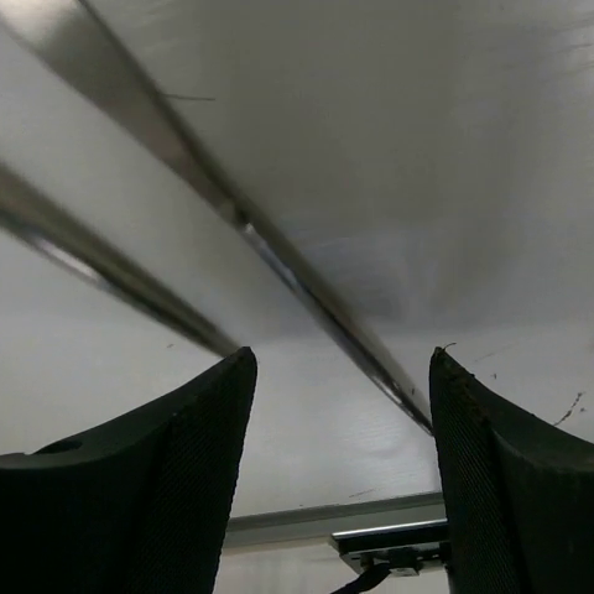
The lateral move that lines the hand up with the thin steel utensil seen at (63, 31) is 48 mm left.
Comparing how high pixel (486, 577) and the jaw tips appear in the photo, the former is lower.
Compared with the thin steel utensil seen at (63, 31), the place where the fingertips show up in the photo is lower.
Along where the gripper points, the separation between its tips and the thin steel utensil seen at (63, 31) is 11 mm.
